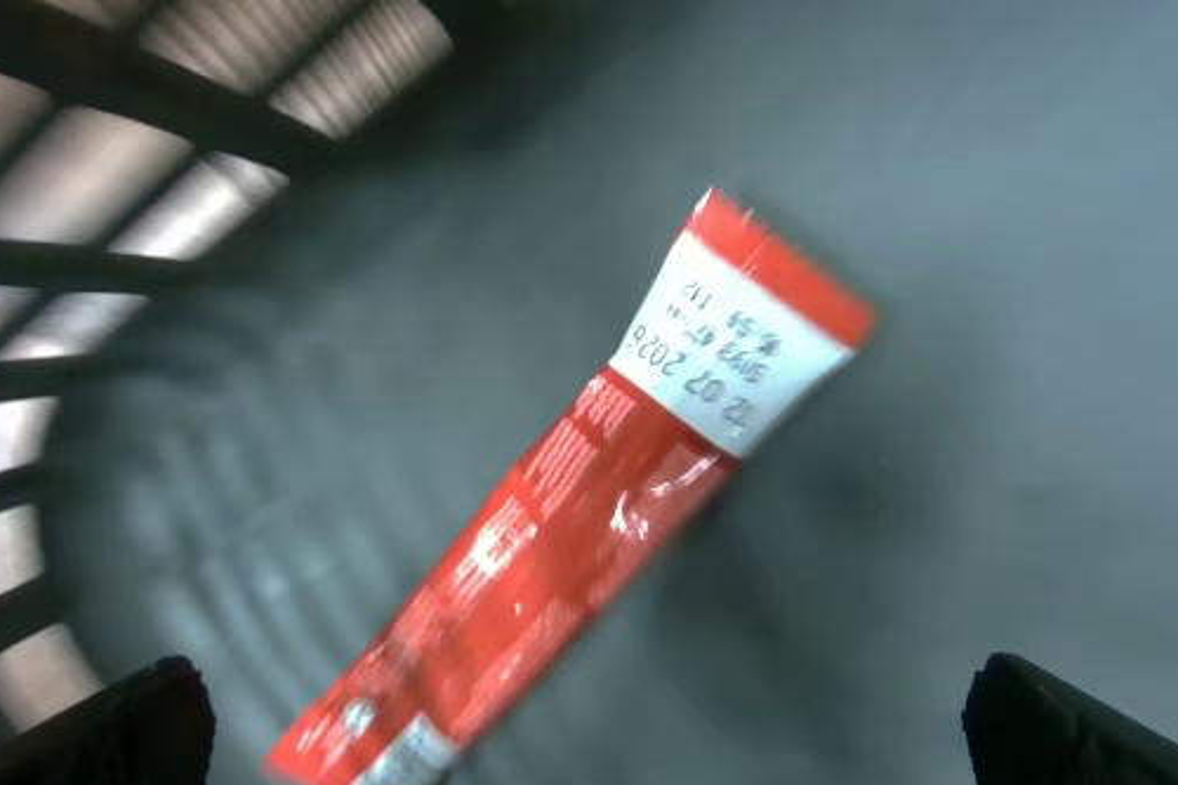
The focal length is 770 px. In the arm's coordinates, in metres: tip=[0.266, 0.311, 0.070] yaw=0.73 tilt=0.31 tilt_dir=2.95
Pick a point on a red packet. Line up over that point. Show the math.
Red packet: pixel (750, 326)
Where the gripper would land: (634, 570)
Gap right in the picture ≈ 0.017 m
Gap up in the picture ≈ 0.043 m
Picture right, in the arm's axes = (cos(yaw), sin(yaw)) = (cos(0.73), sin(0.73)) = (0.745, 0.667)
Picture up, in the arm's axes = (-sin(yaw), cos(yaw)) = (-0.667, 0.745)
Move = gap right × picture right + gap up × picture up = 0.017 × (0.745, 0.667) + 0.043 × (-0.667, 0.745) = (-0.016, 0.043) m
Goal = tip + move = (0.266, 0.311) + (-0.016, 0.043) = (0.250, 0.354) m
Length of the move = √((-0.016)² + 0.043²) = 0.046 m
Lined up before the move (within 0.02 m)? 0.046 ≥ 0.02, so no
